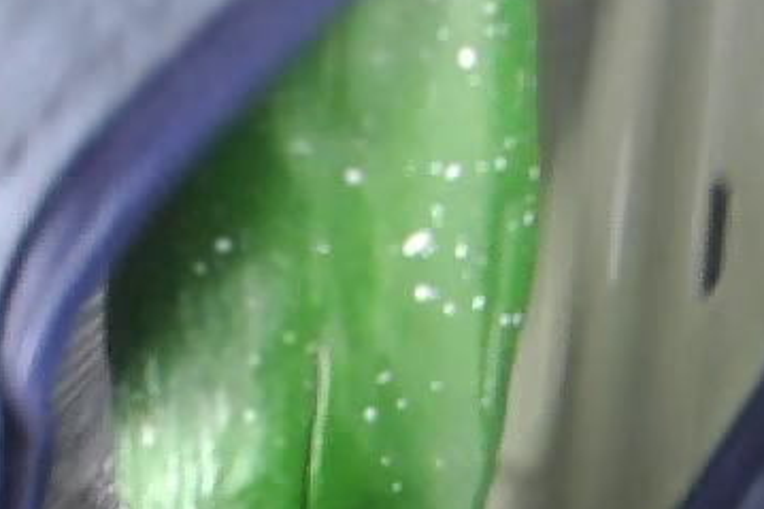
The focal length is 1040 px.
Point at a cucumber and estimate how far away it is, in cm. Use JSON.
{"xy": [316, 303], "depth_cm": 8.8}
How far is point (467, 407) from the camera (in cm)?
9.5
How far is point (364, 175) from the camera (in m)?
0.086
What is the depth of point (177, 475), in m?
0.096
